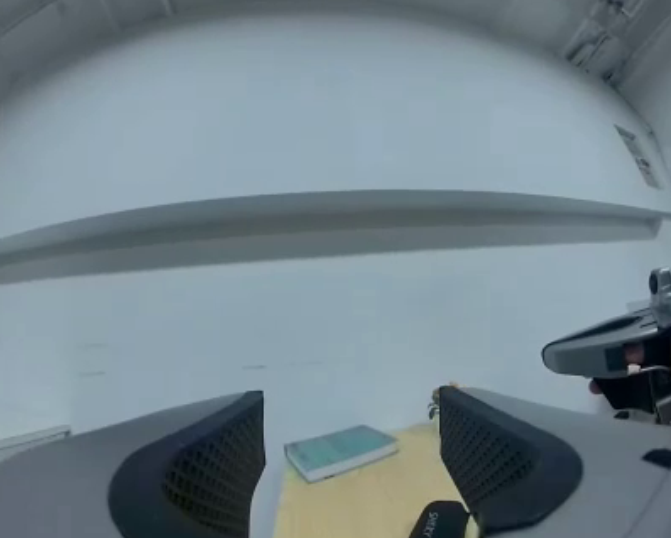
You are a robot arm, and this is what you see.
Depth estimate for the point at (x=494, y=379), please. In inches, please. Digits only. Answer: 30.6
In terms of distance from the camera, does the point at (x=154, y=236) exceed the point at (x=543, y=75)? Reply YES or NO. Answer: NO
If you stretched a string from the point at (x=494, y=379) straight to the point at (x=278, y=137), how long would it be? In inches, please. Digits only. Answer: 45.2
